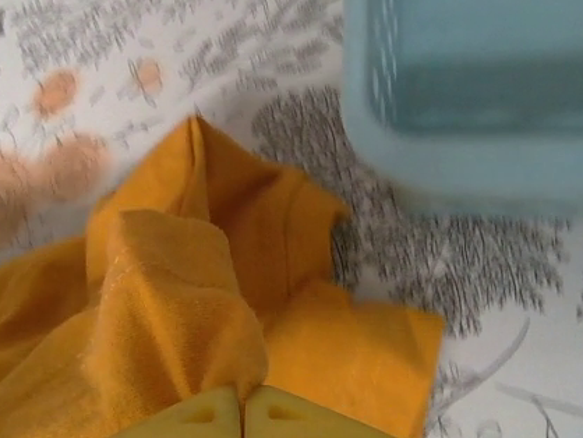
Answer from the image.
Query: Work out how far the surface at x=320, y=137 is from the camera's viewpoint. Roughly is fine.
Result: 20 cm
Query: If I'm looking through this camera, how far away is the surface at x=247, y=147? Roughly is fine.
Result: 21 cm
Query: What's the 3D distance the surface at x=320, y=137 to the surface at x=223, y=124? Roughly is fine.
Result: 4 cm
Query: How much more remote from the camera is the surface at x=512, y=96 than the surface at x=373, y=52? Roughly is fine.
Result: 7 cm
